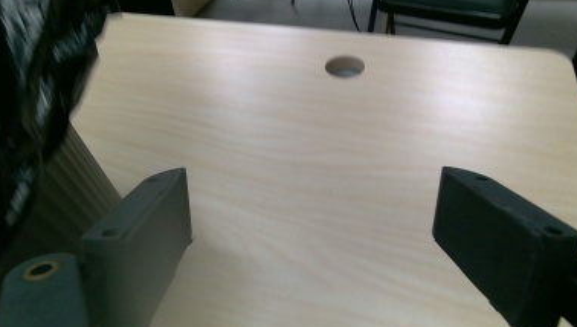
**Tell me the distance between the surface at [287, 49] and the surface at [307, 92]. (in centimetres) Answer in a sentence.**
As the crow flies, the surface at [287, 49] to the surface at [307, 92] is 10.2 centimetres.

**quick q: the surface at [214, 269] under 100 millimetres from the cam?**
No

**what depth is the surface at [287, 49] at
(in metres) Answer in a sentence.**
The camera is separated from the surface at [287, 49] by 0.461 metres.

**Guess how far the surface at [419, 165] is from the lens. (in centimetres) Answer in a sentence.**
Relative to the camera, the surface at [419, 165] sits at a depth of 30.9 centimetres.

